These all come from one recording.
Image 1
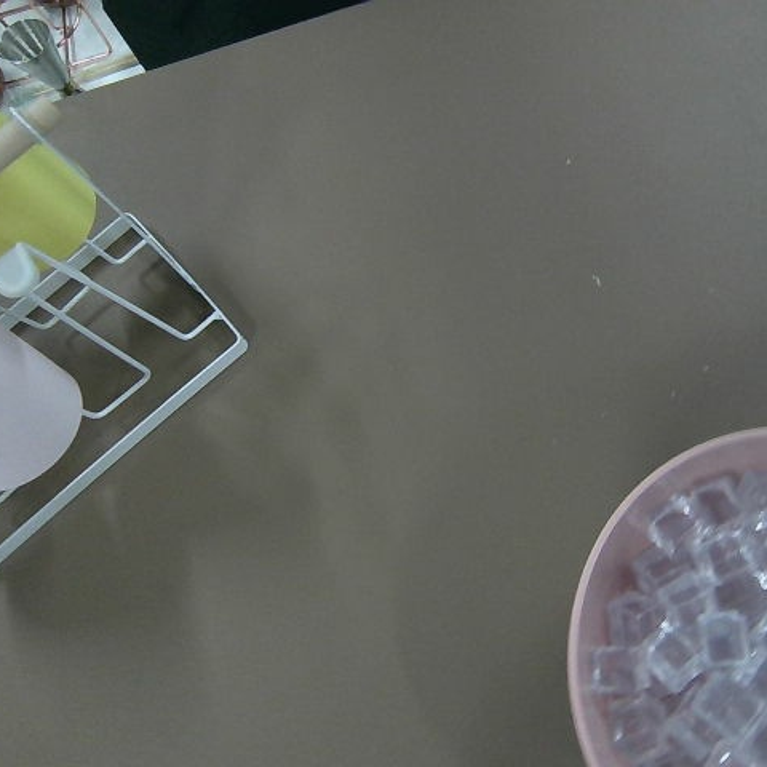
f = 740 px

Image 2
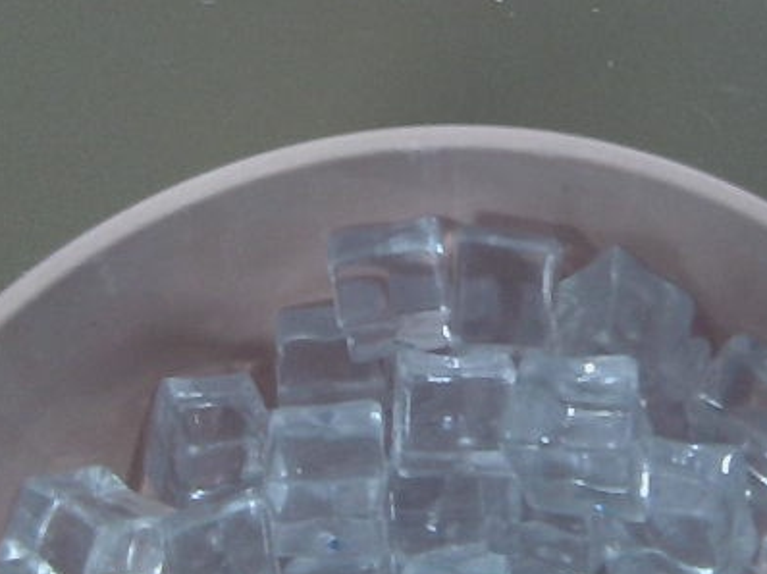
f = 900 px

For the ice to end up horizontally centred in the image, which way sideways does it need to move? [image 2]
right

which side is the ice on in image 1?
right

